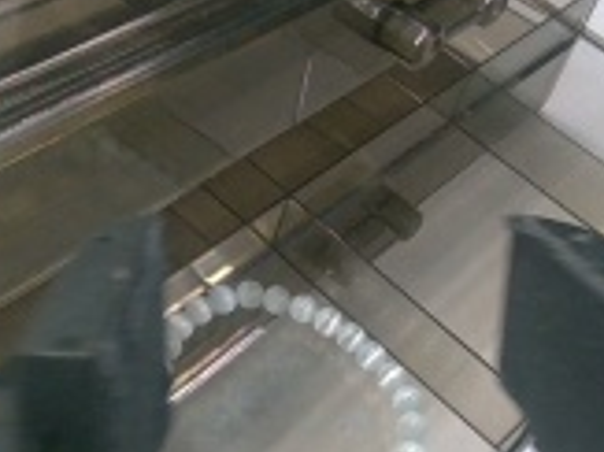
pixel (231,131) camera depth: 136 mm
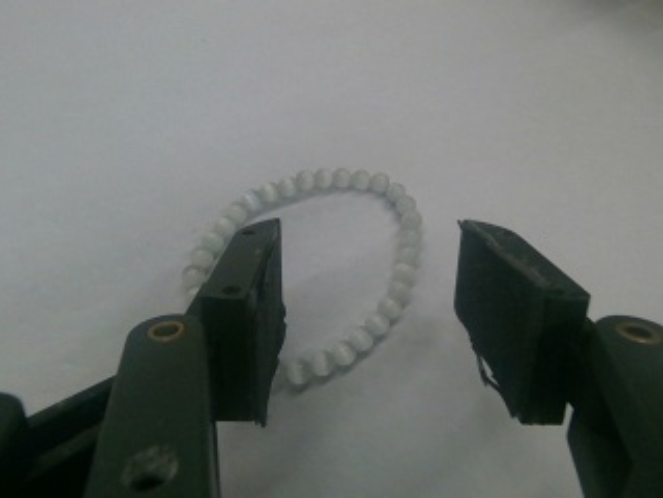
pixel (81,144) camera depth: 141 mm
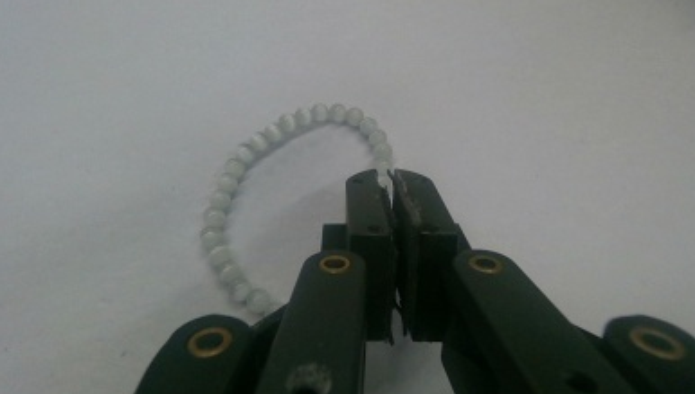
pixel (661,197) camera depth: 122 mm
